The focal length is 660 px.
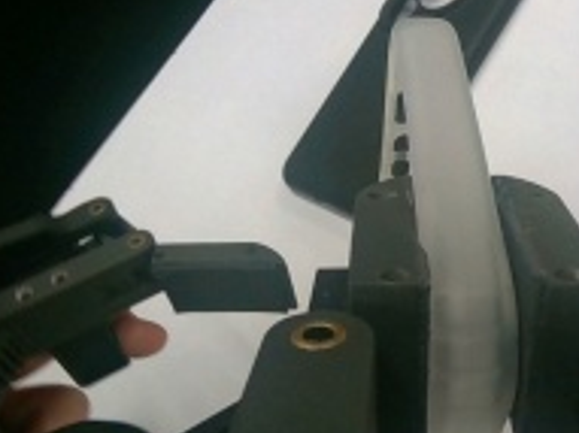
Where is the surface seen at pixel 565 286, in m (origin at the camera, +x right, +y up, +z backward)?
(0.032, -0.008, -0.073)

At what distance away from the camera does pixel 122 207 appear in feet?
1.55

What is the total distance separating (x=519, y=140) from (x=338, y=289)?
0.713 ft

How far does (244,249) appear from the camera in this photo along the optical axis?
200 mm

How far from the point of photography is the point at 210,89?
47.1 cm

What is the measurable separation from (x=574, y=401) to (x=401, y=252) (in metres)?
0.03

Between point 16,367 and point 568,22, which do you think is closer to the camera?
point 16,367

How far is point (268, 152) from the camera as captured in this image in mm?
399

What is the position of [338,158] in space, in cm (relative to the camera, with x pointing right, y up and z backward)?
(2.6, 3.0, -34.5)

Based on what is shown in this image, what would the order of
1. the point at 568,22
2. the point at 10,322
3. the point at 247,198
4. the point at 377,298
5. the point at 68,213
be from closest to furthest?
the point at 377,298
the point at 10,322
the point at 68,213
the point at 568,22
the point at 247,198

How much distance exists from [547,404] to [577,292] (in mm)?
16

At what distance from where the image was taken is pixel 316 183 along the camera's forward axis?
1.137 ft

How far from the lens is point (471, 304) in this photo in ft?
0.27

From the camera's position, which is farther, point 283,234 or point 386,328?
point 283,234

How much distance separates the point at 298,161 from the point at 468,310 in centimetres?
28.6

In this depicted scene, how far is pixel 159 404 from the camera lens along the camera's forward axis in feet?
1.19

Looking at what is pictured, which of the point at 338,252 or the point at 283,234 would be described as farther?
the point at 283,234

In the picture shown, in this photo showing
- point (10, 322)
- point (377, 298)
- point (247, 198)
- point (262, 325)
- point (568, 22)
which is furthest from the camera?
point (247, 198)

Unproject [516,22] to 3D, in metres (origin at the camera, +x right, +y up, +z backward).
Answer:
(0.114, 0.098, -0.320)

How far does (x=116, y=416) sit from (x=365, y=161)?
0.648 ft

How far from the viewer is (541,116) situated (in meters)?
0.29

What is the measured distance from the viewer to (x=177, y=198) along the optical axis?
0.44 meters

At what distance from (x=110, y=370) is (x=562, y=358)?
168mm
